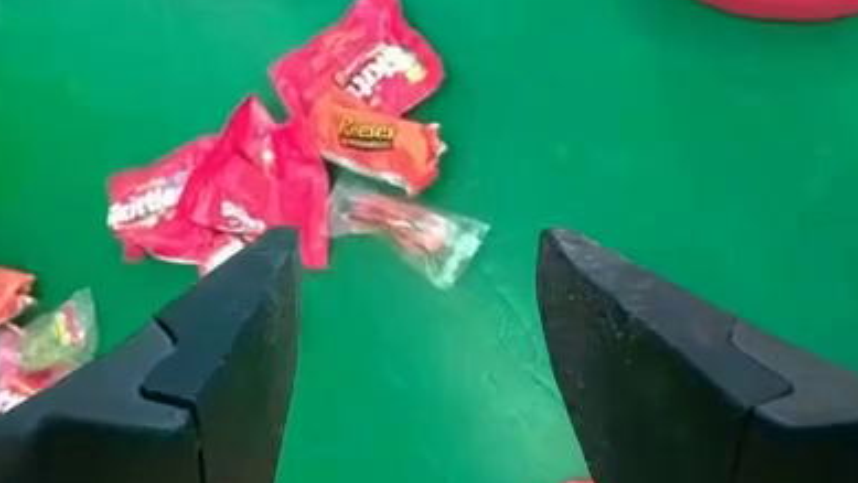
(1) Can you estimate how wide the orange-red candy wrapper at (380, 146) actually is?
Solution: Around 2.9 cm
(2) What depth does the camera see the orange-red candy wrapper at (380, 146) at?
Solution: Around 33.7 cm
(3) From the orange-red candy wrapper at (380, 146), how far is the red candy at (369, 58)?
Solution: Around 5.2 cm
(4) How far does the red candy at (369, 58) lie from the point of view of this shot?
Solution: Around 36.3 cm
